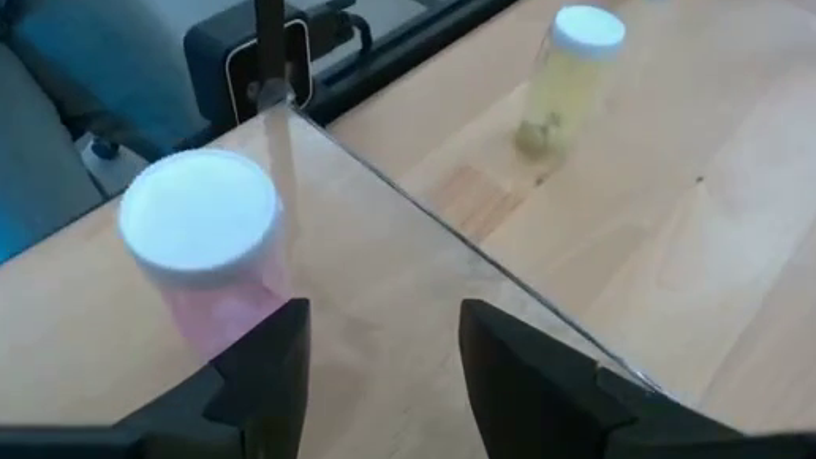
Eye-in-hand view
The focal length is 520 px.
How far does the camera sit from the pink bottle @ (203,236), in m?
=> 0.087
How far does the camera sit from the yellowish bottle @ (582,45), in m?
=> 0.195
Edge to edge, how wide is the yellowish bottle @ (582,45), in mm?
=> 31
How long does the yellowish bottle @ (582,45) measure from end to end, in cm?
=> 6.9
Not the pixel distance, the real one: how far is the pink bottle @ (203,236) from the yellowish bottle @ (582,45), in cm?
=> 17.5
